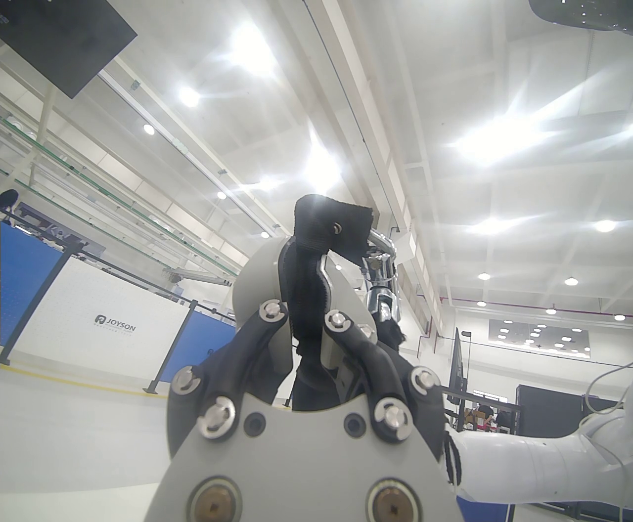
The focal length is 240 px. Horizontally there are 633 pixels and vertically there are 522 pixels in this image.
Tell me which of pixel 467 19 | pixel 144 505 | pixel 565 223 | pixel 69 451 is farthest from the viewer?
pixel 565 223

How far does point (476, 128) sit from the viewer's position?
3.566 meters

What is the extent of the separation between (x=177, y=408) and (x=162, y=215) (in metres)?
6.526

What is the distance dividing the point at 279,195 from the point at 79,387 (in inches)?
175.75

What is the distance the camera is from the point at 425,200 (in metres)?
5.106

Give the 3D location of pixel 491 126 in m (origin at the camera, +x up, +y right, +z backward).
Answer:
(2.077, 2.843, -3.461)

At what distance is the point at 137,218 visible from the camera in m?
5.472

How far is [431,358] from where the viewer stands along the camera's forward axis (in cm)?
787.7

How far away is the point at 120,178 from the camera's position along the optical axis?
4771mm

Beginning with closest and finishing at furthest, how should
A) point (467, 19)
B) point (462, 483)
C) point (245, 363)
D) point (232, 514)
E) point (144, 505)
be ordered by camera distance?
point (232, 514) < point (245, 363) < point (462, 483) < point (144, 505) < point (467, 19)

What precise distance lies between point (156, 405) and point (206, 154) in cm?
407.6

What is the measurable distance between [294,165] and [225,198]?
184.6cm

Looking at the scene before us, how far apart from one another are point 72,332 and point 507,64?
5.891m

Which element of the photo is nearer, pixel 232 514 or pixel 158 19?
pixel 232 514

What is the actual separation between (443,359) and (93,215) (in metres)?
10.422

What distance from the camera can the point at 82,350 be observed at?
7.415 ft

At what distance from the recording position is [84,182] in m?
4.523

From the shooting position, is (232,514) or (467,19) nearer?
(232,514)

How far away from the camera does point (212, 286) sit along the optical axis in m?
6.653

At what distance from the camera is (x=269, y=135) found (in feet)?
13.981

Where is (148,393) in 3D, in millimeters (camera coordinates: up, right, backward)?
(-1524, -1824, -2610)

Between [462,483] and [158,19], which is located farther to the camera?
[158,19]

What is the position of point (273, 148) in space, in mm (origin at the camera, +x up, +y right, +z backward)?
(2140, -649, -4451)
